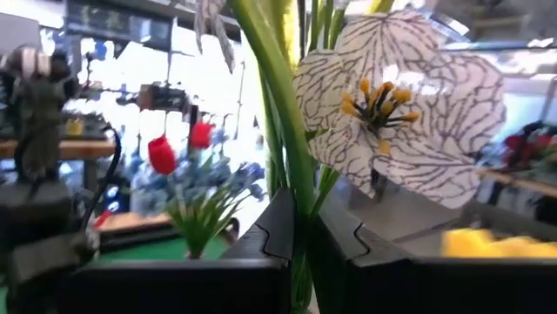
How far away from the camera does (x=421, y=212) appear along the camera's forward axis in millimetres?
3384

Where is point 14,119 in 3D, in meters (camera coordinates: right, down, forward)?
(-0.330, -0.043, 0.350)

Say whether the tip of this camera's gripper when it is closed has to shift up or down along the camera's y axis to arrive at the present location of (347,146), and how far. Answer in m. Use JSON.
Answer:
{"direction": "up", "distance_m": 0.020}

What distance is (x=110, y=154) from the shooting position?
1462mm

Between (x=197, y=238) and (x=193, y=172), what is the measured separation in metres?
0.10

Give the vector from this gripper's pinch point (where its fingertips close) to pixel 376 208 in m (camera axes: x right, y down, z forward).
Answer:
(1.158, 0.630, 3.226)

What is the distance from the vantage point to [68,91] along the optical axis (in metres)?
0.41

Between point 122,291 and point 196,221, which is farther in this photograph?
point 196,221

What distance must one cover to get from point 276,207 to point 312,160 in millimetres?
18

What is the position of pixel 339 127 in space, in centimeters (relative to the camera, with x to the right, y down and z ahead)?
(1.8, -0.8, 8.2)

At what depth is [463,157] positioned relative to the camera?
0.07 m

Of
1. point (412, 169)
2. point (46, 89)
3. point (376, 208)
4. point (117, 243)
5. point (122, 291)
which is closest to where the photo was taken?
point (122, 291)

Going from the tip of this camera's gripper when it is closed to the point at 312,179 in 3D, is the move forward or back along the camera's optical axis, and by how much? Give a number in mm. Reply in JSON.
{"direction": "back", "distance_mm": 20}

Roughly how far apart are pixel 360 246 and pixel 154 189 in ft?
1.23

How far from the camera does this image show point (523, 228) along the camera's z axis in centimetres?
210.8

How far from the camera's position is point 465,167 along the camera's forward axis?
72mm

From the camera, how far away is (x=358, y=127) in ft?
0.26

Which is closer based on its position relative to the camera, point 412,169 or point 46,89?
point 412,169

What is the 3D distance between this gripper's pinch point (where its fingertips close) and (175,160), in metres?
0.32

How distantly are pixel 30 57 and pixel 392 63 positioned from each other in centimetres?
51.0

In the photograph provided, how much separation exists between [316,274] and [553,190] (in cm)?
261.5

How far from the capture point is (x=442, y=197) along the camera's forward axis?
0.236 feet

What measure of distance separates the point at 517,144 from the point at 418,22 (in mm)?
3207

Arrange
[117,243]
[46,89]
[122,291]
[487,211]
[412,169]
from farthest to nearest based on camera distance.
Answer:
[487,211] → [117,243] → [46,89] → [412,169] → [122,291]

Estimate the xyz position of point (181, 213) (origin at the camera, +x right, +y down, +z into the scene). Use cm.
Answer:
(-13.7, 8.4, 40.3)

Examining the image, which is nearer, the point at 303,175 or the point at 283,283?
the point at 283,283

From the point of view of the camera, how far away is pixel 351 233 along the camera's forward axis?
0.230 feet
